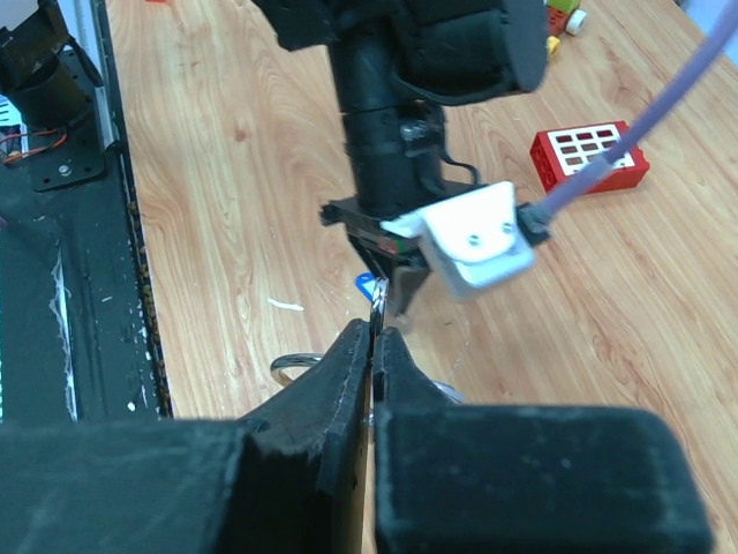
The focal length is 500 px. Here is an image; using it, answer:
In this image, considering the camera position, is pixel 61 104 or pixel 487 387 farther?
pixel 61 104

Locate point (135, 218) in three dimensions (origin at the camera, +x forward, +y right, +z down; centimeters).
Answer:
(49.7, -22.9, -5.7)

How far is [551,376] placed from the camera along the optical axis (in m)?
0.412

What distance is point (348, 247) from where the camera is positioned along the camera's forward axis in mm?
472

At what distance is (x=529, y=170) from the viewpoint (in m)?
0.510

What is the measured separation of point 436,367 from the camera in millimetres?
418

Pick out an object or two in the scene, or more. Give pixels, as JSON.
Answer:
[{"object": "keyring", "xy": [293, 361]}]

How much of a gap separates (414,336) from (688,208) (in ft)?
1.036

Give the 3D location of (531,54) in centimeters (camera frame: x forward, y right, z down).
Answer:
(22.7, 7.6, -10.4)

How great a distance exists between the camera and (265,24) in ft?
2.036

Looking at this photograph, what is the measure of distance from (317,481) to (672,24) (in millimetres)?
768

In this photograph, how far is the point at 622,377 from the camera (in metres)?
0.409

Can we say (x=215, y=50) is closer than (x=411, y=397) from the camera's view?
No

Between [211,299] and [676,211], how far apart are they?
0.462 meters

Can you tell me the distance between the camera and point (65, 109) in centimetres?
52.1

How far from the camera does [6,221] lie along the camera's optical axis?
0.492 m

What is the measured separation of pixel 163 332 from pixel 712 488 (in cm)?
46.6

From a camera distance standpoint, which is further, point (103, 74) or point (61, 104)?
point (103, 74)
